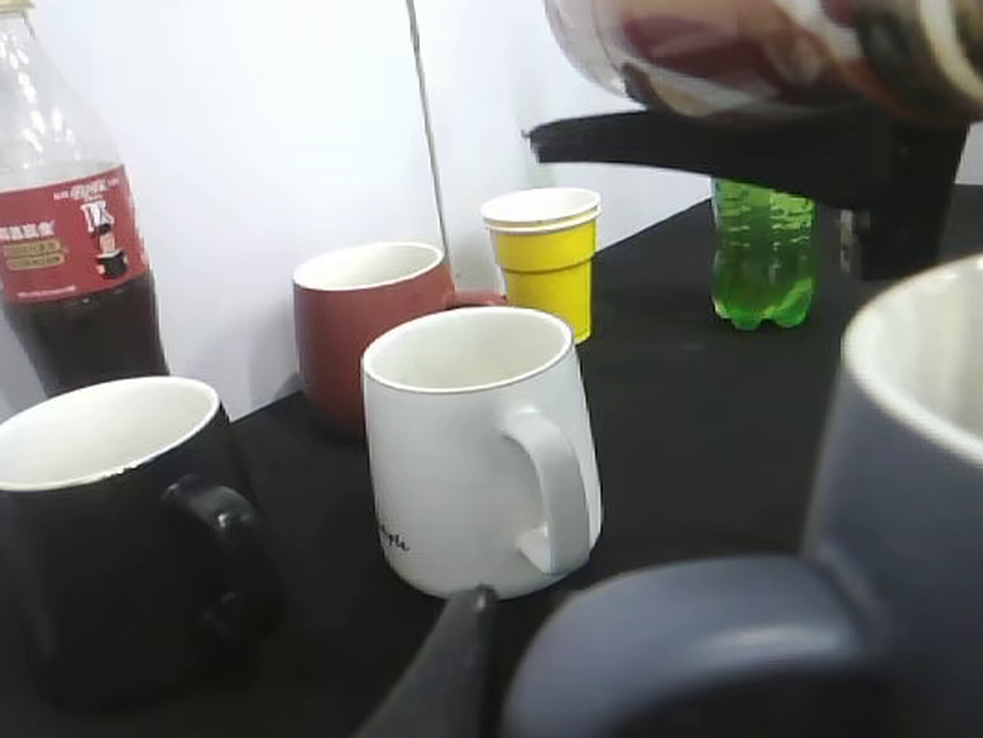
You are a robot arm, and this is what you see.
1. If the camera were focused on the red mug at 359,293, would switching to the handle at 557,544 mean focusing farther away?
no
2. Poking the red mug at 359,293 so it drifts toward the black mug at 121,516: right or left side, as the camera sees it?
right
3. Looking through the camera, which side of the handle does the cola bottle at 39,169 not sit on, right or left?
right
4. If the picture were mirrored vertically, on which side of the handle would the red mug at 359,293 show up, right or left?
left
5. Does hugging the left side of the frame give less or more clearance from the black mug at 121,516 than hugging the right side?
less
